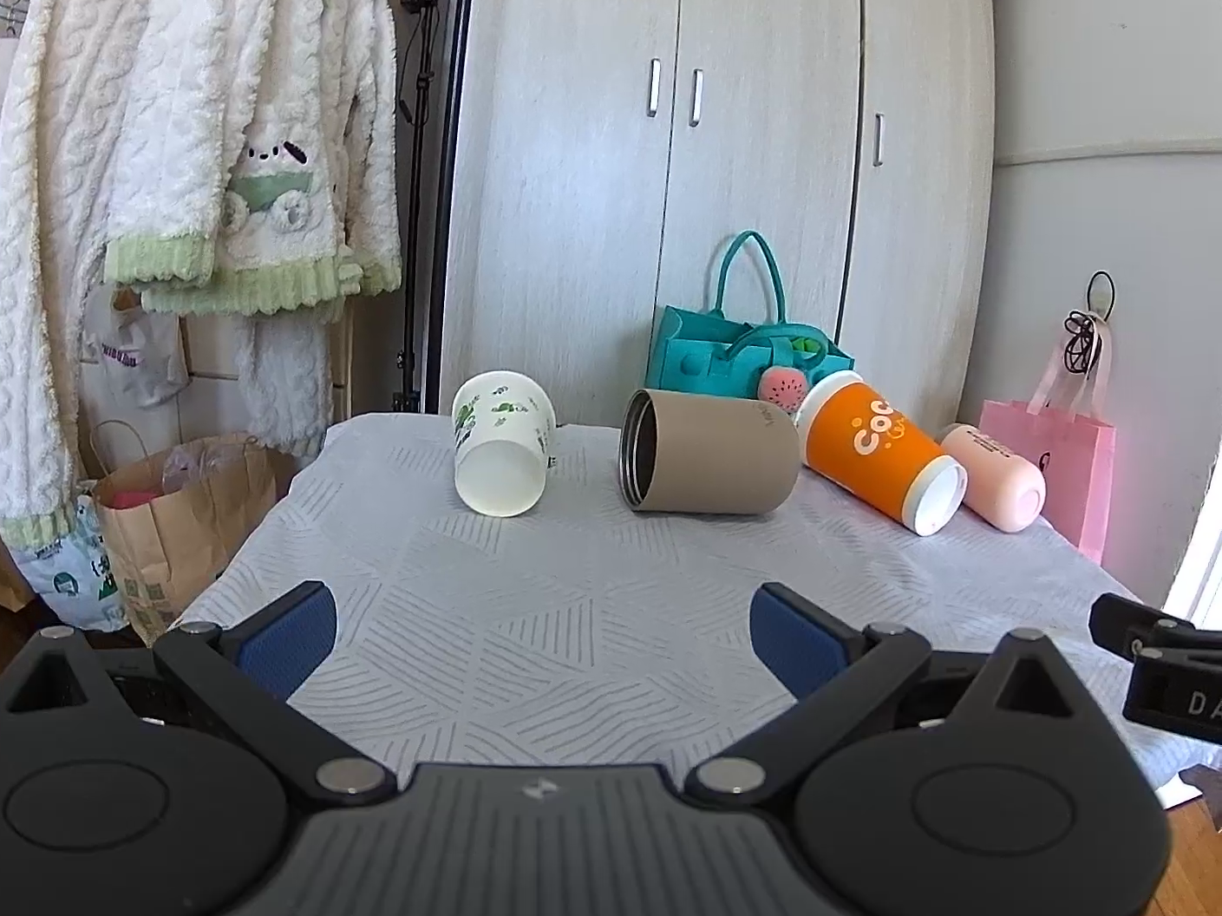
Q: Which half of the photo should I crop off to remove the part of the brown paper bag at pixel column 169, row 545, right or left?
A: left
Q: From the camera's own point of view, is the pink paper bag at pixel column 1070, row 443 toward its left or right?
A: right
